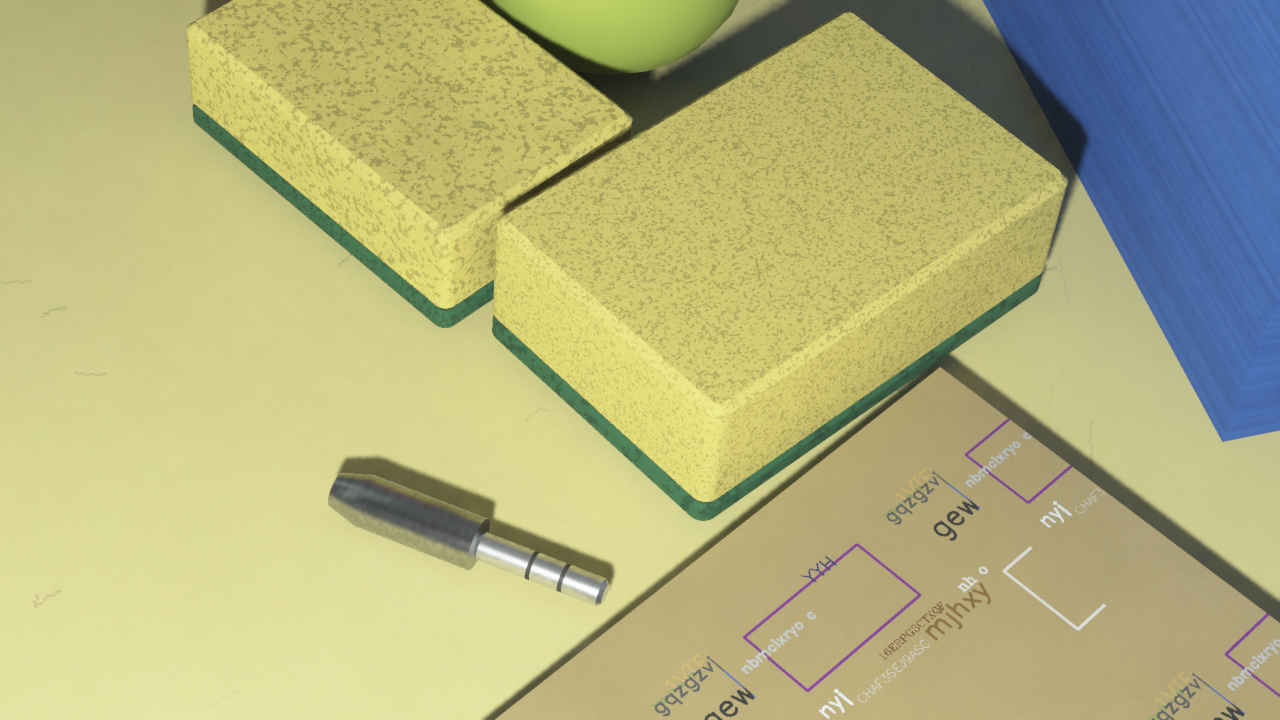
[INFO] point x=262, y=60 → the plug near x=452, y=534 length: 13 centimeters
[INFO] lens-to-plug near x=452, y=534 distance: 57 centimeters
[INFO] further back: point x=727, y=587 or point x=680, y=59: Point x=680, y=59
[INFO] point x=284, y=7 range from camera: 64 centimeters
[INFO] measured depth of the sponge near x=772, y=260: 59 centimeters
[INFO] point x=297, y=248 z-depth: 64 centimeters
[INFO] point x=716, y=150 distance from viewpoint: 61 centimeters
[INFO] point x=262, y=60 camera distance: 63 centimeters
